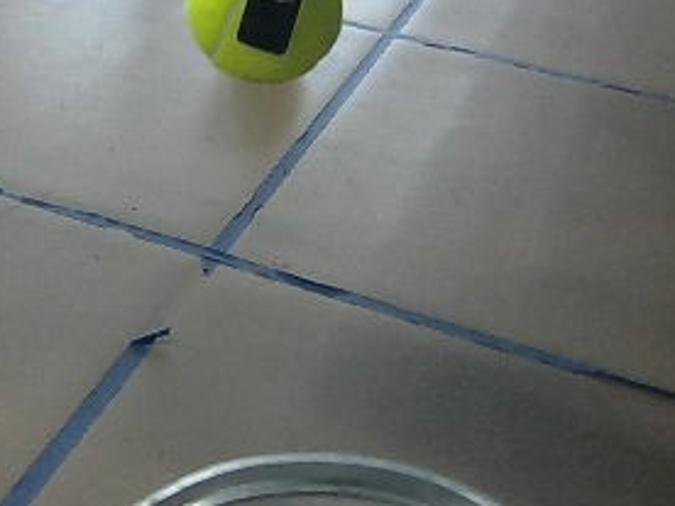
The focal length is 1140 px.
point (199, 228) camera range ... 627 millimetres
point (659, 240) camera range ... 703 millimetres
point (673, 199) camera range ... 757 millimetres
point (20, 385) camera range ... 494 millimetres
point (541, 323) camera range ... 602 millimetres
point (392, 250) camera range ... 643 millimetres
